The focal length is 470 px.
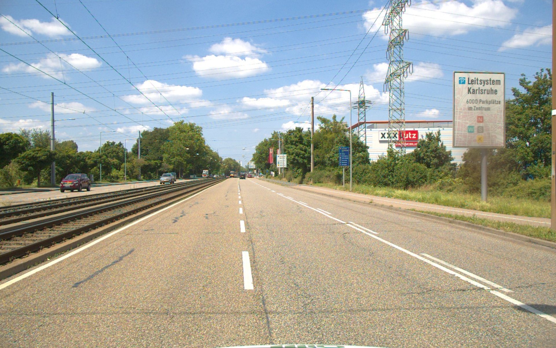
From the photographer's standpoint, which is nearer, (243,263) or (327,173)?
(243,263)

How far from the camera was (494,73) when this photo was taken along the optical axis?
20.9m

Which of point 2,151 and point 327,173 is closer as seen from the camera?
point 2,151

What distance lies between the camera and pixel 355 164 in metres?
49.2

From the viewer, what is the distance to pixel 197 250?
30.7 ft

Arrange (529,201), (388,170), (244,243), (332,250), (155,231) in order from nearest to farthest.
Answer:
(332,250), (244,243), (155,231), (529,201), (388,170)

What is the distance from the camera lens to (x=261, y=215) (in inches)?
682

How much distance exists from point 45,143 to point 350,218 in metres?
61.0

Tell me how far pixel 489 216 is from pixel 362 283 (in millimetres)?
10917

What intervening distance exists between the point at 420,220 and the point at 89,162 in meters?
67.4

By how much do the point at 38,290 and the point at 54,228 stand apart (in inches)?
368

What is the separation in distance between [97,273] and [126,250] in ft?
7.26

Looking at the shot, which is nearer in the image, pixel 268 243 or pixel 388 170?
pixel 268 243

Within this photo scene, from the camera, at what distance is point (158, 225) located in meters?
13.8

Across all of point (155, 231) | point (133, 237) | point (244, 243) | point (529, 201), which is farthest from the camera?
point (529, 201)

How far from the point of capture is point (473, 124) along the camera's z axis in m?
20.7

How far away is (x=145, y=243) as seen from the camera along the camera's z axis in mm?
10391

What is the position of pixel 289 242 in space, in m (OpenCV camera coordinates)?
(0.15, 1.53, 10.48)

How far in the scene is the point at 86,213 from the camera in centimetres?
1983

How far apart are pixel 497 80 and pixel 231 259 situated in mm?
17219

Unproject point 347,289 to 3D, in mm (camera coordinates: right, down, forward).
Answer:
(874, 1516, 6282)

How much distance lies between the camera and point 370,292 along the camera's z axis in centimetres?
626

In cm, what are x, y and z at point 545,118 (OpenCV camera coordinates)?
(1809, -345, 3215)
